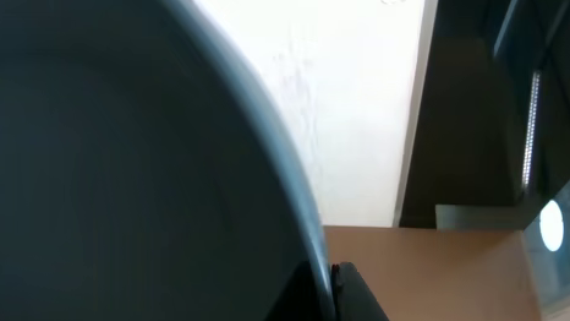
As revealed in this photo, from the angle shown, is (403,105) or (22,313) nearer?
(22,313)

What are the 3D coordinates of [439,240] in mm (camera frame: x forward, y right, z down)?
(1280, 511, 264)

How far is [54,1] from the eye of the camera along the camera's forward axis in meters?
0.104

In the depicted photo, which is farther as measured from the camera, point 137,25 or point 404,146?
point 404,146

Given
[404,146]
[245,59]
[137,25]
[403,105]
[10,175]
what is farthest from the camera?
[404,146]

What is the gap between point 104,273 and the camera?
0.431 feet

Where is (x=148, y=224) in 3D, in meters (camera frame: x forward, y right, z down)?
(0.122, -0.040, 0.019)

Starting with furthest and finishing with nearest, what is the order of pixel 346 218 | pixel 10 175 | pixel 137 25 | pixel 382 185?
pixel 346 218 > pixel 382 185 > pixel 10 175 > pixel 137 25

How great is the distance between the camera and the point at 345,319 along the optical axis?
66 millimetres

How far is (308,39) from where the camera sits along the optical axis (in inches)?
25.72

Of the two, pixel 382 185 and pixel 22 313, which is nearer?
pixel 22 313

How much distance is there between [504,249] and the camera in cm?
122.2

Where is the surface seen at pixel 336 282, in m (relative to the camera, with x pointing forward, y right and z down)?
(0.080, 0.011, 0.024)

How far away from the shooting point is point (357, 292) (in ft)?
0.245

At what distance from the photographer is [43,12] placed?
10.6 centimetres

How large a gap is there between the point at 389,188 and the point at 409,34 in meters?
0.537

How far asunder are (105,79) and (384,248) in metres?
1.291

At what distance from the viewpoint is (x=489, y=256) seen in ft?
4.009

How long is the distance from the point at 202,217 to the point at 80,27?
0.195 ft

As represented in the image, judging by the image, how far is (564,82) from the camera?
104.3 centimetres

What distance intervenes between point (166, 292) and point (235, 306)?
0.075 feet

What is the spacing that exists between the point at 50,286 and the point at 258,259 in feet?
0.244
